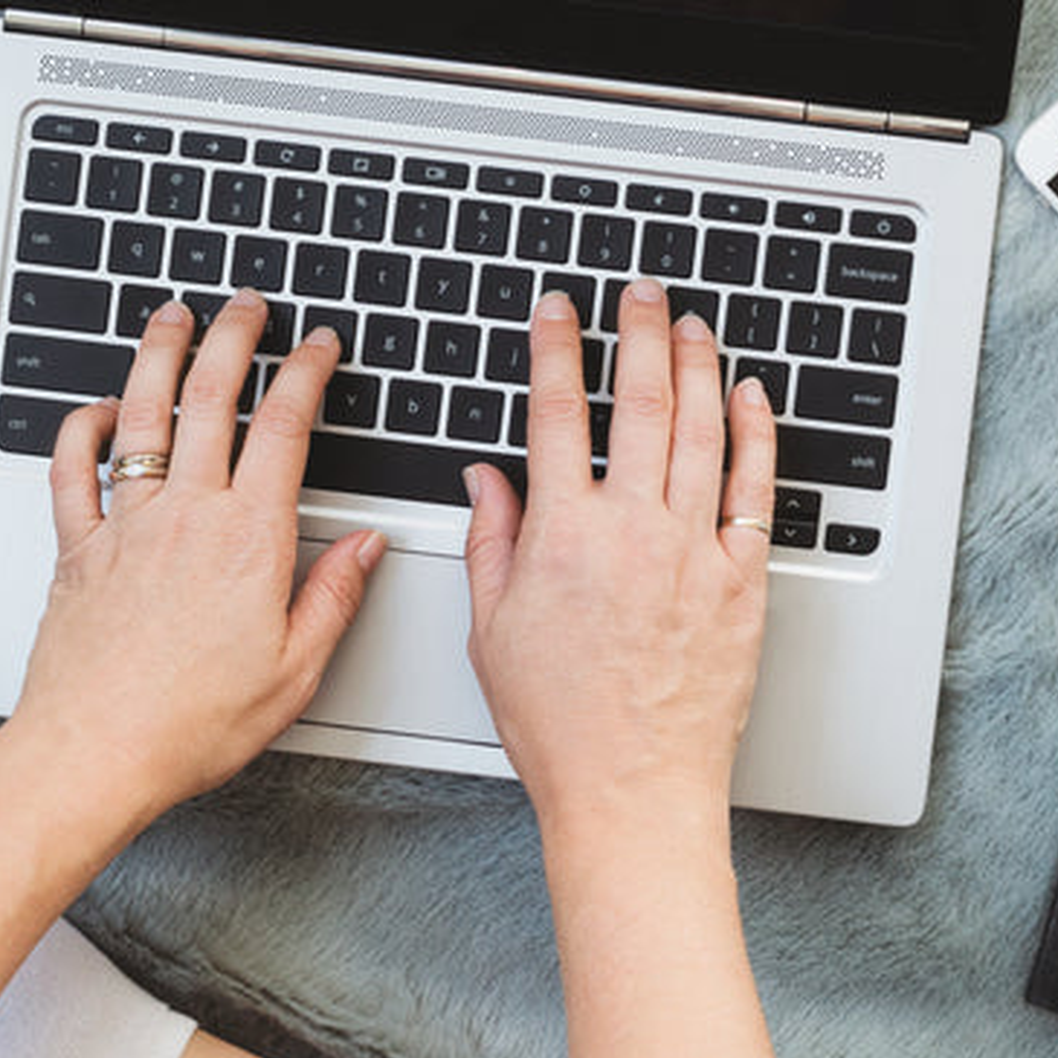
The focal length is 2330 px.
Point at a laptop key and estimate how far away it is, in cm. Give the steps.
Position in the image: (65, 363)
Opposite edges: (4, 360), (128, 369)
Apparent span = sqrt((128 - 4)^2 + (369 - 360)^2) = 124 px
Physical span ≈ 3.8 cm
Distance = focal length * physical span / apparent span = 2330 * 3.8 / 124 = 71.4 cm
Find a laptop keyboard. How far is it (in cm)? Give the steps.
Position in the image: (453, 302)
Opposite edges: (18, 242), (897, 355)
Apparent span = sqrt((897 - 18)^2 + (355 - 242)^2) = 886 px
Physical span ≈ 27.1 cm
Distance = focal length * physical span / apparent span = 2330 * 27.1 / 886 = 71.3 cm
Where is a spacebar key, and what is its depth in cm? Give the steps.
Position in the image: (398, 468)
Opposite edges: (308, 462), (523, 476)
Apparent span = sqrt((523 - 308)^2 + (476 - 462)^2) = 215 px
Physical span ≈ 6.6 cm
Distance = focal length * physical span / apparent span = 2330 * 6.6 / 215 = 71.5 cm
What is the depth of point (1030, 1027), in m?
0.758
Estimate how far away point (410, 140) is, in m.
0.716
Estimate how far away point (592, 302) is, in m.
0.716
